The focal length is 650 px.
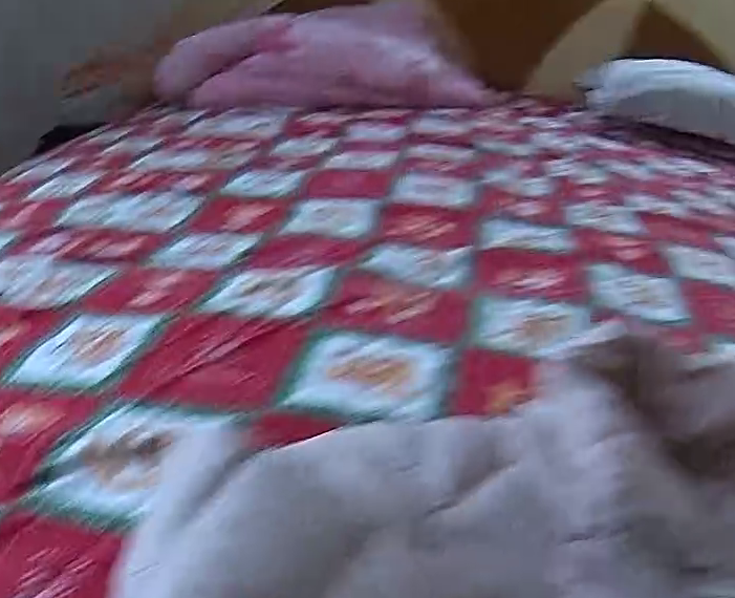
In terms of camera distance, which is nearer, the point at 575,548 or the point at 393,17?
the point at 575,548

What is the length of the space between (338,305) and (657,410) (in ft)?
0.738

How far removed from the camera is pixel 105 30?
160.9cm

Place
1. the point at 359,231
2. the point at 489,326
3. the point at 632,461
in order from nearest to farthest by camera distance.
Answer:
1. the point at 632,461
2. the point at 489,326
3. the point at 359,231

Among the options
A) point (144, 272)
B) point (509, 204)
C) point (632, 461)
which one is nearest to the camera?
point (632, 461)

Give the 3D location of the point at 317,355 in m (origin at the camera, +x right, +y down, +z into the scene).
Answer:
(-0.029, 0.033, 0.373)

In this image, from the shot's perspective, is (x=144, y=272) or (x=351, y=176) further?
(x=351, y=176)

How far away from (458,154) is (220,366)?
22.80 inches

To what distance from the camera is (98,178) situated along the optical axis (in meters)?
0.746

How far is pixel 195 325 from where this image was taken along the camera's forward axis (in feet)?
1.326

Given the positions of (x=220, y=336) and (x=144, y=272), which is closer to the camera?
(x=220, y=336)

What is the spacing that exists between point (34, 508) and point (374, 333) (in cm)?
22.5

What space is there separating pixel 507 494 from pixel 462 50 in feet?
4.611

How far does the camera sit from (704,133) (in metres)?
1.098

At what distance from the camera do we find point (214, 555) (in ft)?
0.564

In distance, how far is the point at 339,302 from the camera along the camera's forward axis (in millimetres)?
438

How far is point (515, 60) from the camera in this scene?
4.750ft

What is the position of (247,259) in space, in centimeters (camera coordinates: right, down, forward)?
(-9.4, -3.3, 51.4)

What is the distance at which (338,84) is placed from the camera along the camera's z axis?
109.7 cm

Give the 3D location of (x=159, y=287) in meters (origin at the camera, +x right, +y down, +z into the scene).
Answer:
(-0.153, -0.012, 0.466)

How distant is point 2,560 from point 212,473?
124mm

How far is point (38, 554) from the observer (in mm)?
235

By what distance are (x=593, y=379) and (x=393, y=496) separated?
0.092 m
